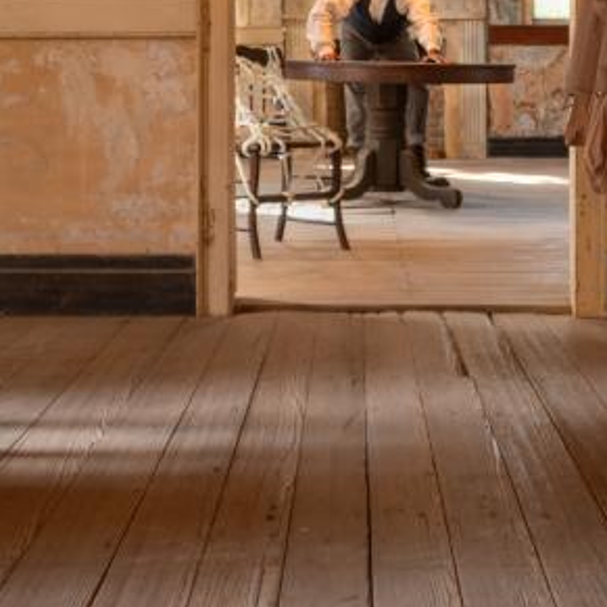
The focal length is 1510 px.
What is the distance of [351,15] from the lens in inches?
357

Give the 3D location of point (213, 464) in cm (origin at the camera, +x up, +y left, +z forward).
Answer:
(-33, 18, 309)

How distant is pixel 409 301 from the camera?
5.34 metres

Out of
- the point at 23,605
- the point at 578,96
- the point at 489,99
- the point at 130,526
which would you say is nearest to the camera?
the point at 23,605

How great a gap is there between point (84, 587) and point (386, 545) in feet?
1.74

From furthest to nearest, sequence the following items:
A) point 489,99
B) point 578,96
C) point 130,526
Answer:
1. point 489,99
2. point 578,96
3. point 130,526

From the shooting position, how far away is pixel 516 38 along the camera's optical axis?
42.3ft

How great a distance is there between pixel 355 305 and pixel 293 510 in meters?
2.43

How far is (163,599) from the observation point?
2271mm

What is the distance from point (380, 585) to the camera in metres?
2.36

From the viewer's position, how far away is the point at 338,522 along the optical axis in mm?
2690

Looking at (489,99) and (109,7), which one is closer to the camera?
(109,7)

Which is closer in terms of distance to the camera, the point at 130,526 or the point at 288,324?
the point at 130,526

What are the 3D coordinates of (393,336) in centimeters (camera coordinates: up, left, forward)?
(-10, -27, 463)

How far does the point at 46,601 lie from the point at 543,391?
189 centimetres

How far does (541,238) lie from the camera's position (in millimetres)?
7246

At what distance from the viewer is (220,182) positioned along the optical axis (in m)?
5.03

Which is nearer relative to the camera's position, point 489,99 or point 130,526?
point 130,526

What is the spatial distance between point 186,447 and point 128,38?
6.96ft

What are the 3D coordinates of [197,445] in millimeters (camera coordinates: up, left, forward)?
(-303, 228, 3247)

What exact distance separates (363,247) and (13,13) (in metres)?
2.51

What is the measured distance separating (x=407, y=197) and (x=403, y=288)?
380cm

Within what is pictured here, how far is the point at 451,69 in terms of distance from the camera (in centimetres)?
730
